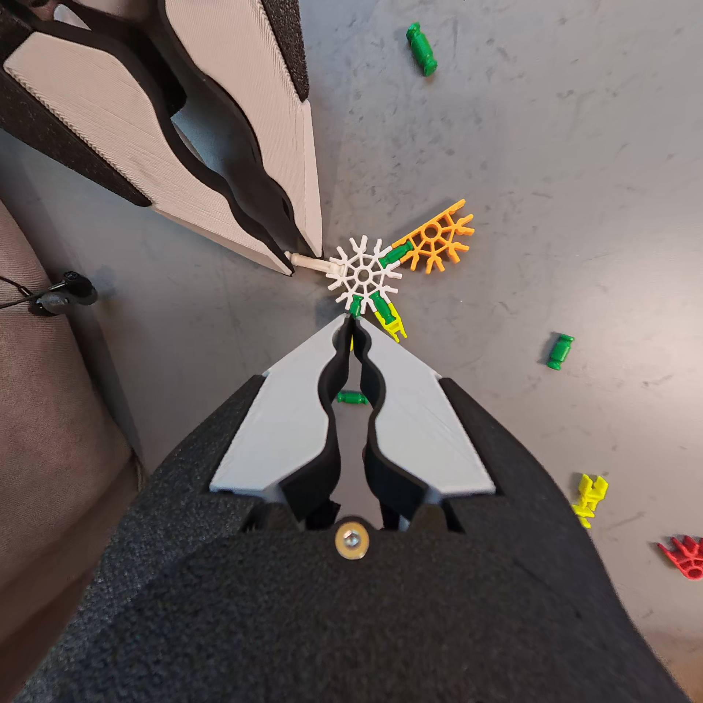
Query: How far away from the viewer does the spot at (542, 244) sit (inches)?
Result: 5.5 inches
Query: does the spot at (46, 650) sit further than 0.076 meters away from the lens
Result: yes
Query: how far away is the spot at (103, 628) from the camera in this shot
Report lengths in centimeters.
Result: 4.5 centimeters
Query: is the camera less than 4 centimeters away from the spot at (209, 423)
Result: no
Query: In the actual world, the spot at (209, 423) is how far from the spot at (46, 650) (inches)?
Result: 8.8 inches
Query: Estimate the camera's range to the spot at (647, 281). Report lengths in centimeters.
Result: 13.6 centimeters
